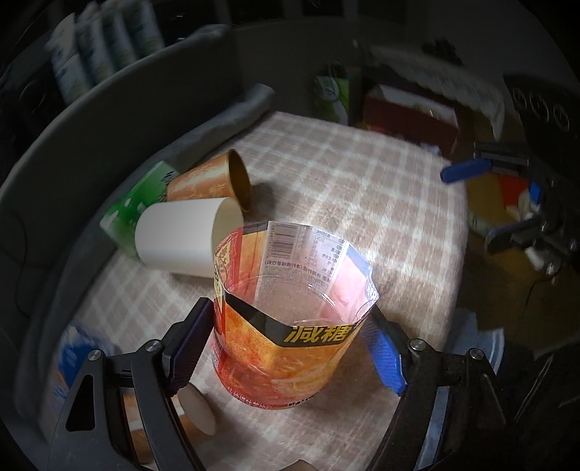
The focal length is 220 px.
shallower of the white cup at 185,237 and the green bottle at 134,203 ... The white cup
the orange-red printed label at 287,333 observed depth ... 7 cm
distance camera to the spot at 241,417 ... 14 cm
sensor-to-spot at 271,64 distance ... 40 cm
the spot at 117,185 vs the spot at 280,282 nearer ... The spot at 280,282
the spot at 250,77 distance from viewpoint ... 38 cm
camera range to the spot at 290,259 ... 13 cm
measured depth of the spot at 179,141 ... 29 cm
